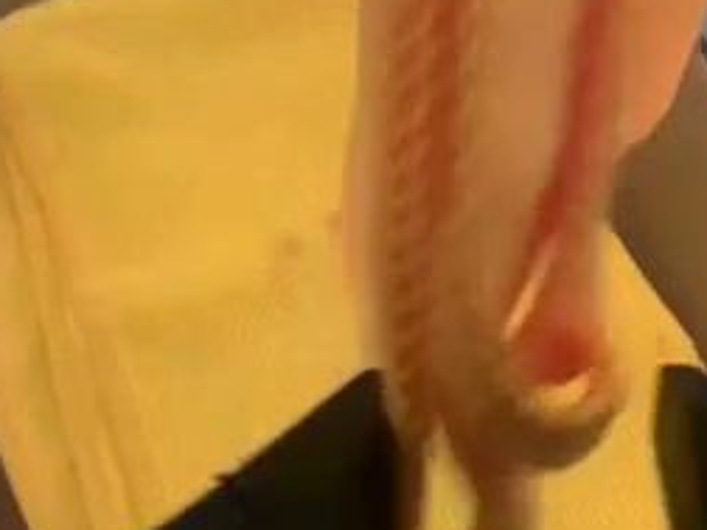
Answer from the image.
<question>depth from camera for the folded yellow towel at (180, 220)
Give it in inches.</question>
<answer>Around 8.8in</answer>
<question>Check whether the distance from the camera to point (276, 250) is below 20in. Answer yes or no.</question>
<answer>Yes</answer>
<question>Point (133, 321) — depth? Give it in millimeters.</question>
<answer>Around 213mm</answer>
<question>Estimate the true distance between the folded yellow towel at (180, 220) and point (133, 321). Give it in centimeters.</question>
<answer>Around 2.8cm</answer>
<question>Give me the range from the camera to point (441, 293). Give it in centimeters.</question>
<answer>Around 9.2cm</answer>
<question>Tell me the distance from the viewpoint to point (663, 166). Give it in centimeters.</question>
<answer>Around 21.5cm</answer>
